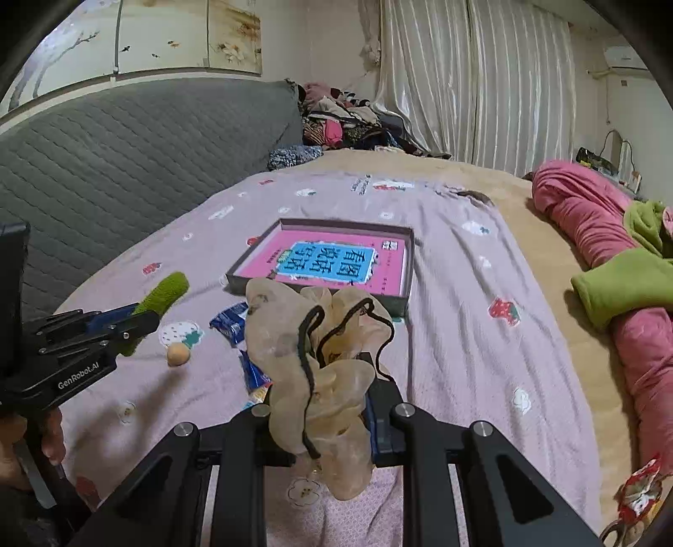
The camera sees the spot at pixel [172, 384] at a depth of 27 cm.
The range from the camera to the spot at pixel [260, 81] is 126 cm.
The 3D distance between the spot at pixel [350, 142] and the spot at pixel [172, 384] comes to 191 cm.
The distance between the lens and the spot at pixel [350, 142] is 168 cm.
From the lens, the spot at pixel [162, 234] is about 60 cm away.
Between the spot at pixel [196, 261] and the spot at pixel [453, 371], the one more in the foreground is the spot at pixel [453, 371].
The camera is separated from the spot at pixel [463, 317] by 34 cm.
